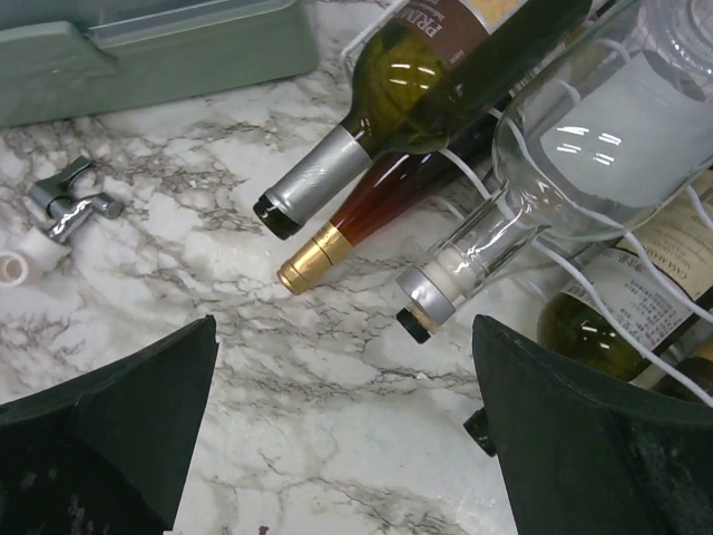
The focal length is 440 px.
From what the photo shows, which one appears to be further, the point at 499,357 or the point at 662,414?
the point at 499,357

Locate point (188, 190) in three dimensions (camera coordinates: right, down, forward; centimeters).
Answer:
(-16.8, -7.9, 42.6)

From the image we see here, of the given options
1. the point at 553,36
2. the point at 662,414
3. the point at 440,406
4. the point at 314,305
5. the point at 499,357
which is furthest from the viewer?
the point at 314,305

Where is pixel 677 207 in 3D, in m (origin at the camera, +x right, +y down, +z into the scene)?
(0.210, -0.042, 0.286)

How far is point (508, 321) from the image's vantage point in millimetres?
361

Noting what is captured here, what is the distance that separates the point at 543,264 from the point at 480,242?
168mm

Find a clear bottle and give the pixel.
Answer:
(501, 234)

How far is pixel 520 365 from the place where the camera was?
0.103 metres

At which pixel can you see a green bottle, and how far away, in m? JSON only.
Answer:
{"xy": [369, 134], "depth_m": 0.235}

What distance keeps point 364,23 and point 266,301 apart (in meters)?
0.284

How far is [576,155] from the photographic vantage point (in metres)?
0.201

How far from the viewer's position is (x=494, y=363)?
0.407 ft

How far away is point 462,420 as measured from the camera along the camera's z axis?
35.5cm

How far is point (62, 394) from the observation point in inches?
3.42

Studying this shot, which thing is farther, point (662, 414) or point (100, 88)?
point (100, 88)

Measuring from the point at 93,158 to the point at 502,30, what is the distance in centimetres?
42.0

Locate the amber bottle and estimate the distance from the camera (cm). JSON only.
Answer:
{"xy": [334, 240], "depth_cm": 34.4}

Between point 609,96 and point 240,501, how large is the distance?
396mm

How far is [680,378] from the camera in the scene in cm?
23.3

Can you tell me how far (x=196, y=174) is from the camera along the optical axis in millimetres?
427
